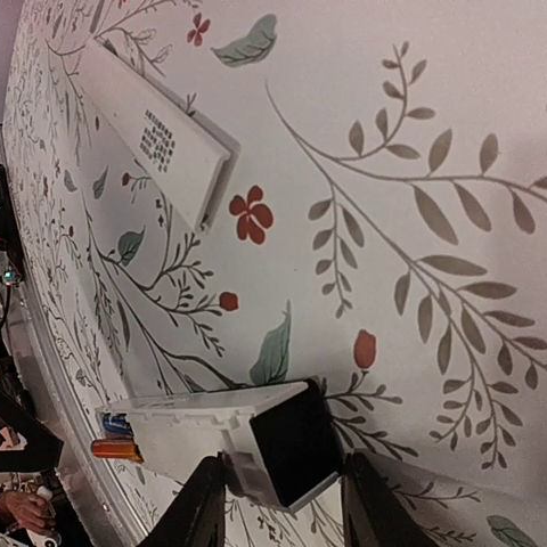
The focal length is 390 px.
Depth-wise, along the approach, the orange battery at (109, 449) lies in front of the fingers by 48 mm.
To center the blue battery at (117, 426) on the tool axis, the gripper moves 75 mm left and 46 mm down.
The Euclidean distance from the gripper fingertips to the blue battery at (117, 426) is 103 mm.
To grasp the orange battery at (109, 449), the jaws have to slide left.
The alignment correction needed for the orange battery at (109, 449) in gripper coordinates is 81 mm left and 57 mm down.
